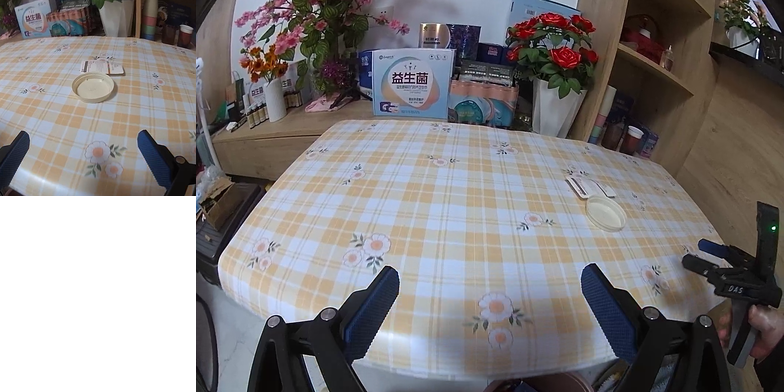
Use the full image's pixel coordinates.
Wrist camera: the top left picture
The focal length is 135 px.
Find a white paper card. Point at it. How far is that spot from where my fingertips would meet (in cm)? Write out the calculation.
Where the fingertips would meet: at (85, 132), depth ≈ 12.9 cm
White paper card: at (101, 67), depth ≈ 34.5 cm
Forward = object depth − fingertip depth = 34.5 − 12.9 = 21.6 cm
Right of the fingertips ≈ 4.4 cm
Down from the fingertips ≈ -10.8 cm
Straight-line distance = √(forward² + right² + down²) = √(21.6² + 4.4² + (-10.8)²) = 24.5 cm
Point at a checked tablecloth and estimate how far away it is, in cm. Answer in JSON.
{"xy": [149, 112], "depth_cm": 24.2}
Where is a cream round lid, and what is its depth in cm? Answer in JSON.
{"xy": [93, 86], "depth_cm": 31.3}
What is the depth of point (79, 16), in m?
0.534
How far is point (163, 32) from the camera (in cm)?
51.3
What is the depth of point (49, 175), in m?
0.176
